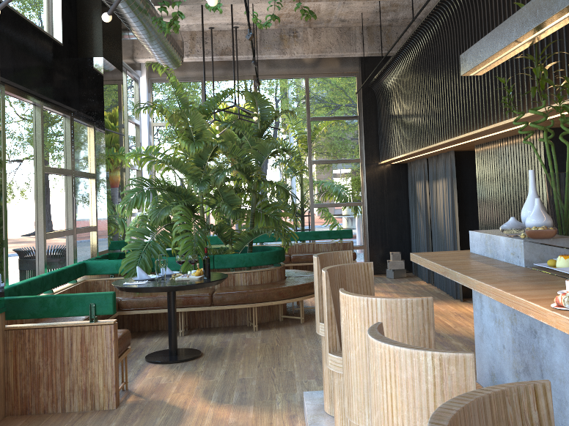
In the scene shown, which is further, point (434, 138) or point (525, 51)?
point (434, 138)

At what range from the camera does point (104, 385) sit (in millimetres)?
4928

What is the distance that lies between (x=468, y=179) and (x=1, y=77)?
5.96 meters

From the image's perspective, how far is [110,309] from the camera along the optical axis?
16.2ft

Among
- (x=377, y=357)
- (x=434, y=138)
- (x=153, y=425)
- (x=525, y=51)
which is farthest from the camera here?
(x=434, y=138)

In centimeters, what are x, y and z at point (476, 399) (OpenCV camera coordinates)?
(35, 34, 119)

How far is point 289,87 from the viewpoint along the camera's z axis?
39.7ft

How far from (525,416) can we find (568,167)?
2.84 metres

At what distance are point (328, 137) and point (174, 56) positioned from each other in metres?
3.82

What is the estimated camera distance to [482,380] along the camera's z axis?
14.7 ft

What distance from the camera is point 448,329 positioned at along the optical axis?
6995 millimetres

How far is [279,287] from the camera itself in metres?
7.51

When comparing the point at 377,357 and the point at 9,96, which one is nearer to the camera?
the point at 377,357

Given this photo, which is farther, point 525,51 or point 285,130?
point 285,130

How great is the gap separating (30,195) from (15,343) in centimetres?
215

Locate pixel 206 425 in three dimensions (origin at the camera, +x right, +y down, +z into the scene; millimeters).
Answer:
(-511, 1407, 4467)

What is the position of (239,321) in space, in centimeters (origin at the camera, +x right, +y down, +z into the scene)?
(-52, 128, 785)

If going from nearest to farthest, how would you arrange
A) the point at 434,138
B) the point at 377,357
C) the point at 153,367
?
the point at 377,357
the point at 153,367
the point at 434,138

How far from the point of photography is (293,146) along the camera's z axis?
478 inches

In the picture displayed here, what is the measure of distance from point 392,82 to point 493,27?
475 cm

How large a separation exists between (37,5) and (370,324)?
5780 mm

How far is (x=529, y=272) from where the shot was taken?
11.0 ft

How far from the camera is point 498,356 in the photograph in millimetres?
4104
